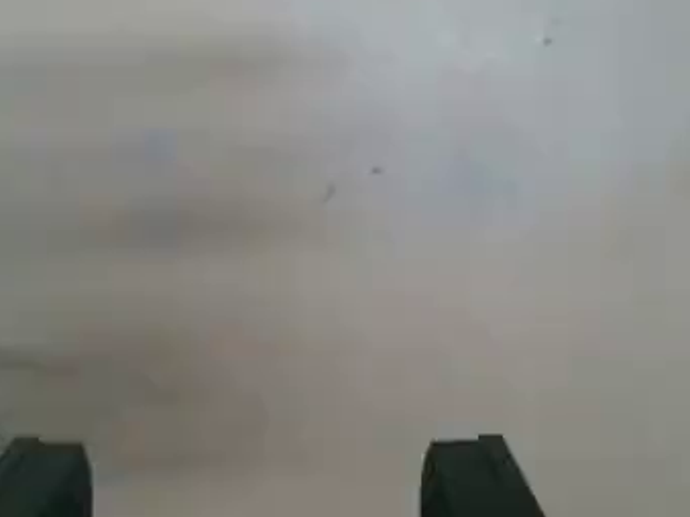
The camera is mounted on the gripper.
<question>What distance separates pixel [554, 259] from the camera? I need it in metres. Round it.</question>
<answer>around 0.55 m</answer>
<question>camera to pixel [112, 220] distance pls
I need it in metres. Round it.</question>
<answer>around 0.52 m</answer>
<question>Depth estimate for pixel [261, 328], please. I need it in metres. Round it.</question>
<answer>around 0.55 m</answer>
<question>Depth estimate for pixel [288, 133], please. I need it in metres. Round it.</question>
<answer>around 0.52 m</answer>
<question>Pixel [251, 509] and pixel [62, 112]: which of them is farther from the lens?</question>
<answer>pixel [251, 509]</answer>
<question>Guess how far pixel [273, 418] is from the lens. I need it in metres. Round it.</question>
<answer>around 0.57 m</answer>
